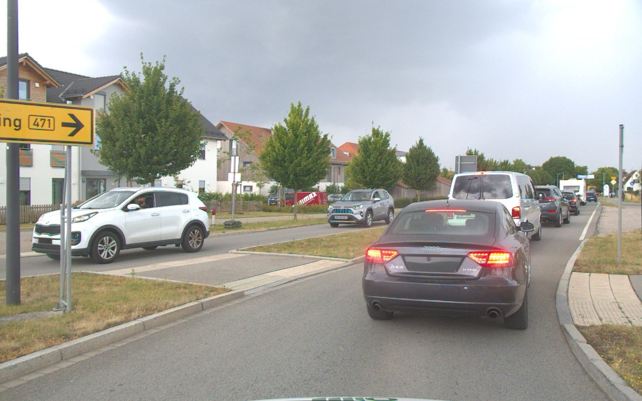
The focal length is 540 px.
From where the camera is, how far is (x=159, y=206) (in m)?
13.3

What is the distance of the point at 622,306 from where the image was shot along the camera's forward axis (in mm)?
6993

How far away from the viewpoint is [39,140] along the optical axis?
19.7ft

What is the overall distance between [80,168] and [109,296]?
104 feet

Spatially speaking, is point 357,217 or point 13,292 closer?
point 13,292

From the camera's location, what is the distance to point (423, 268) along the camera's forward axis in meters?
5.50

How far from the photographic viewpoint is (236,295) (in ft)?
26.0

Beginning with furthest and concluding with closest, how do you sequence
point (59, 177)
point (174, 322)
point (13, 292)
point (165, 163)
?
point (59, 177) > point (165, 163) > point (13, 292) > point (174, 322)

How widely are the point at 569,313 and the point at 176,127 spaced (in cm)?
1849

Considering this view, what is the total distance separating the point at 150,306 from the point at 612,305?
6032 millimetres

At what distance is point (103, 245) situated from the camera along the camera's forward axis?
38.5 ft

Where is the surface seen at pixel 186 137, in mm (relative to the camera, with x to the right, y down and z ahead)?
(-5876, -2394, 22758)

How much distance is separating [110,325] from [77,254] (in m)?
6.21

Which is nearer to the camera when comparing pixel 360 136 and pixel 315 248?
pixel 315 248

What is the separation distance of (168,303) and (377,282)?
3.07 meters

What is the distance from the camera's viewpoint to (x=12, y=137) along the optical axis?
5918mm

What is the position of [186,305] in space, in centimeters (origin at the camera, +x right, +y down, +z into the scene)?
(-187, 139, 722)

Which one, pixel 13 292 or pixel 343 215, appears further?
pixel 343 215

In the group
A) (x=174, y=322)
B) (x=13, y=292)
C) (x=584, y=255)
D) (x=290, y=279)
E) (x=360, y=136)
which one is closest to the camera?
(x=174, y=322)

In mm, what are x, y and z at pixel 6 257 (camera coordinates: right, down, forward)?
(-8025, 1452, 13570)

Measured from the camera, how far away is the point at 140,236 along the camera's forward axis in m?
12.6

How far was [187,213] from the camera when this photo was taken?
1396cm

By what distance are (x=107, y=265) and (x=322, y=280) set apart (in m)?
5.16
